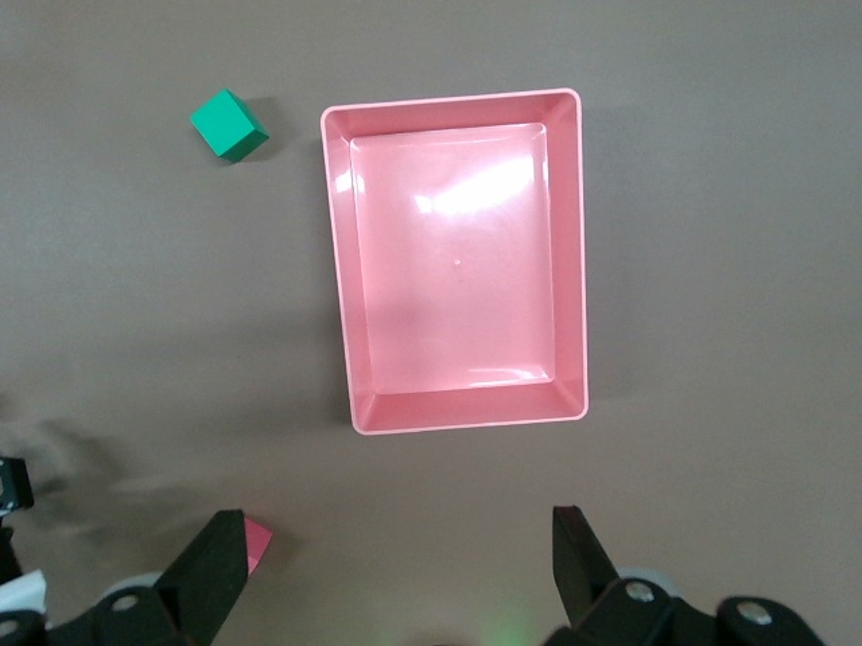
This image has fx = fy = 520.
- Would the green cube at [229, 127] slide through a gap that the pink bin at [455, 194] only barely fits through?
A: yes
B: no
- A
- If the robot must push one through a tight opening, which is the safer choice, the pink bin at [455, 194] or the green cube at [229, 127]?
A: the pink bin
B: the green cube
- B
